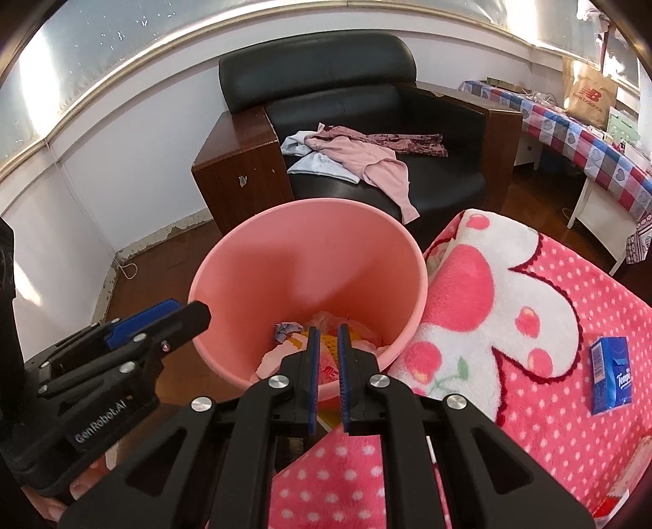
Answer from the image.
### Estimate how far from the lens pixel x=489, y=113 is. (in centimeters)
46.1 centimeters

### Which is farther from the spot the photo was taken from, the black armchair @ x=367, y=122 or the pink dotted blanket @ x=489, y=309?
the black armchair

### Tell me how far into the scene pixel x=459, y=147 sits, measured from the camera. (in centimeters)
63.5 centimeters

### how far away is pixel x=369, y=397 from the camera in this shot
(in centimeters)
7.6 centimeters

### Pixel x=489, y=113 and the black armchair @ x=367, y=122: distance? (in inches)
18.9 inches

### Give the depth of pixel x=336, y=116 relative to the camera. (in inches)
31.6 inches

